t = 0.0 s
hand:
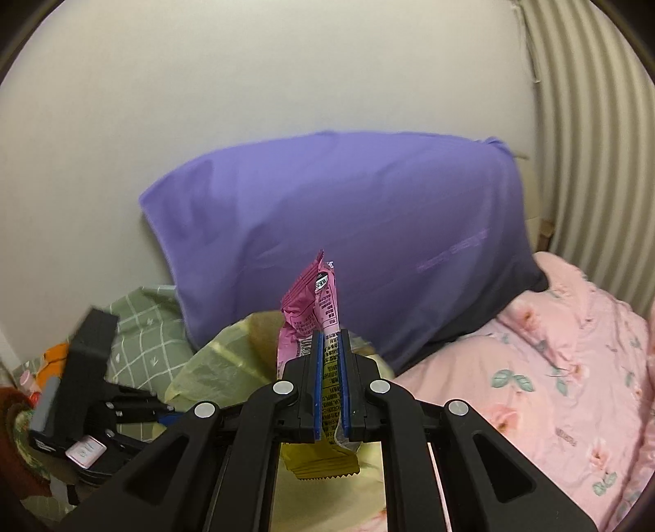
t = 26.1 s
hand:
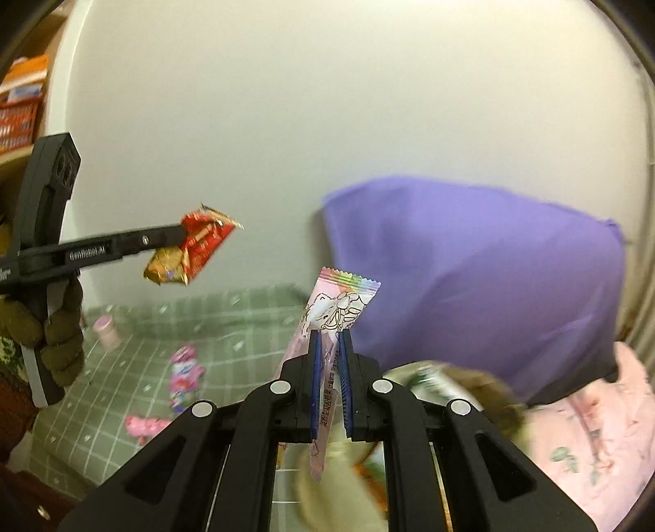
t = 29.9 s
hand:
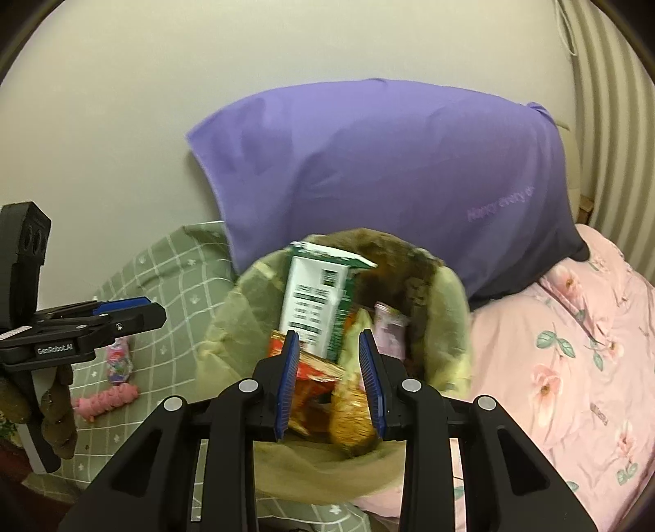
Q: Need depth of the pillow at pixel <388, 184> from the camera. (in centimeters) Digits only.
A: 36.2
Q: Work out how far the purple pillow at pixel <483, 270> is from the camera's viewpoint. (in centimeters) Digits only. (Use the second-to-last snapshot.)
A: 33.9
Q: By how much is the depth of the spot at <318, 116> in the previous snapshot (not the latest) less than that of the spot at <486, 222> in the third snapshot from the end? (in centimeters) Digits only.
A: 22.7
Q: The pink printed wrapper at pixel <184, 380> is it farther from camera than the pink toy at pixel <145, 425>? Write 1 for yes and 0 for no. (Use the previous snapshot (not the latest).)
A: 1
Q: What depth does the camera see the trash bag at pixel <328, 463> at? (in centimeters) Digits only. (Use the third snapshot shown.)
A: 11.4
